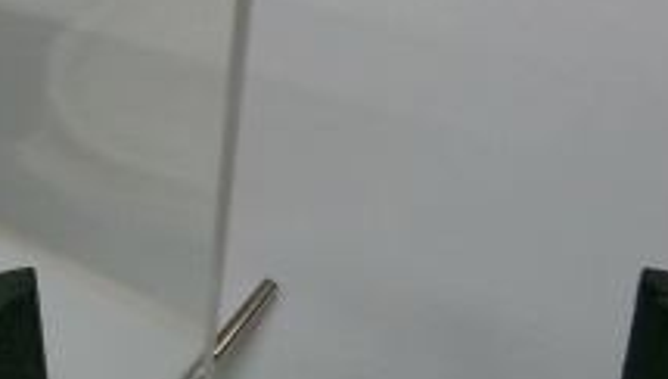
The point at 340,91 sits 11.3 in from the camera.
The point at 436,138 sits 10.6 in from the camera.
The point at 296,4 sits 13.4 in from the camera.
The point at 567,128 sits 11.0 in from the camera.
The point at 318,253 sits 8.6 in from the camera.
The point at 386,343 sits 7.6 in from the camera.
